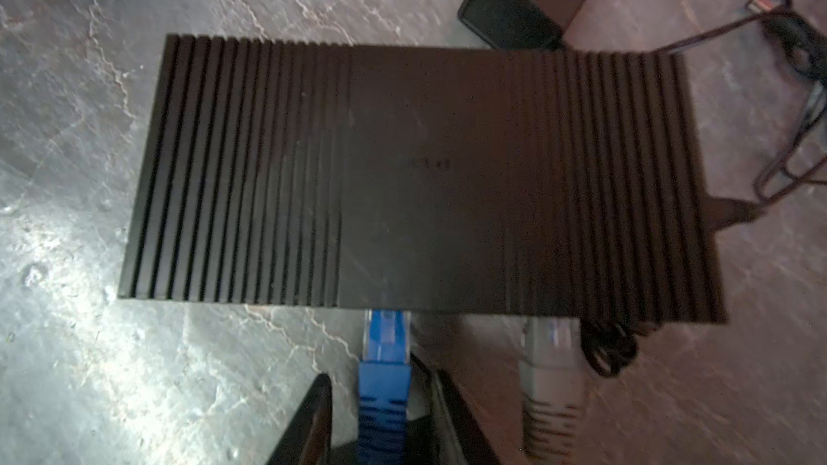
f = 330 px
Moving straight along its axis, the tool tip reaches the level of the black ribbed switch after 2cm.
Right now, the blue plug near <383, 368> is 2cm from the gripper tips.
The distance separating the grey plug near <552, 379> from the fingertips is 5cm.
The sideways and vertical offset from the gripper's axis to the black ribbed switch is 1cm right and 5cm up.
